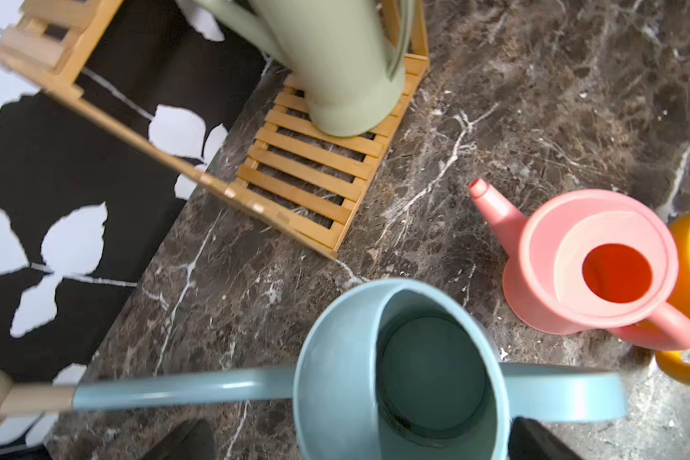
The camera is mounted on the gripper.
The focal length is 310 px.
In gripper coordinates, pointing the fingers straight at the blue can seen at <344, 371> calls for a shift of 7mm to the left and 31mm down.
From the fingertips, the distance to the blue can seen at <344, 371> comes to 62mm.
